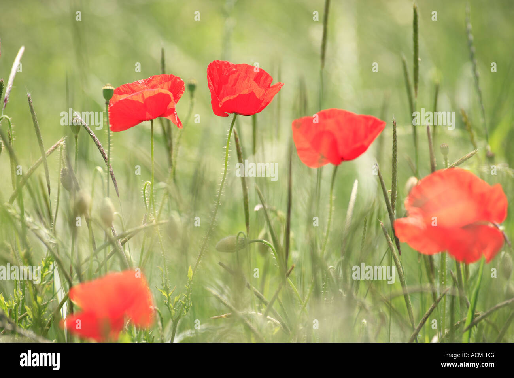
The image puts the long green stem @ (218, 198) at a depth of 50.9 cm.
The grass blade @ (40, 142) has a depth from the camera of 48.8 cm.
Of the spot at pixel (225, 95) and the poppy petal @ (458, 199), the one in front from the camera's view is the poppy petal @ (458, 199).
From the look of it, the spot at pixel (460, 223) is 45.3 cm from the camera.
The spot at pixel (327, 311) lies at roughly 49.4 cm from the camera.
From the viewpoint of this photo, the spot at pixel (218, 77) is 51.4 cm away.
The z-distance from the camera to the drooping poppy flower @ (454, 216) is 45.0 cm.
